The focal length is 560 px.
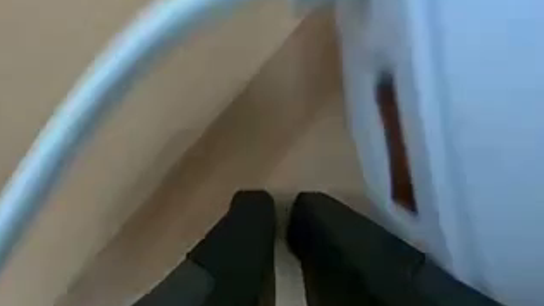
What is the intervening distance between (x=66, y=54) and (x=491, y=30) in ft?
0.235

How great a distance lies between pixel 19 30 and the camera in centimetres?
9.7

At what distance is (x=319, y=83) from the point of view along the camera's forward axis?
0.347 feet

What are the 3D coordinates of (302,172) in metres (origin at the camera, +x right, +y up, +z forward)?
(0.006, -0.004, 0.108)

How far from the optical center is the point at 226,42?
102 millimetres

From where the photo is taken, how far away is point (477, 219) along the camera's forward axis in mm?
69

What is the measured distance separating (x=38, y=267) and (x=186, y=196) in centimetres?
3.1

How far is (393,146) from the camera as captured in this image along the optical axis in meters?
0.080

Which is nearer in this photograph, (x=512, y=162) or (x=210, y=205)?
(x=512, y=162)

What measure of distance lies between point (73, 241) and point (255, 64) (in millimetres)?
48

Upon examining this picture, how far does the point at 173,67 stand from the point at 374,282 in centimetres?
5.4

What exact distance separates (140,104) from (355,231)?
4.5 cm

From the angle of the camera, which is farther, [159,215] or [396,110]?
[159,215]

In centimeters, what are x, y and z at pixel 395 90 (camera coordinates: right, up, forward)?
(1.7, 0.9, 7.7)

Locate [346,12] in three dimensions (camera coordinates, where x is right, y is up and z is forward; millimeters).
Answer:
(11, 21, 81)

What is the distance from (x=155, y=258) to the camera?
10.7 centimetres

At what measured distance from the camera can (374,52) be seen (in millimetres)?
76

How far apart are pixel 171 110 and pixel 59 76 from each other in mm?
21

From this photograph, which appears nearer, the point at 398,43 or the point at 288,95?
the point at 398,43

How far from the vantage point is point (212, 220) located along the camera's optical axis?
0.352 ft

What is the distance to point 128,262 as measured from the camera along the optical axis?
0.107 meters
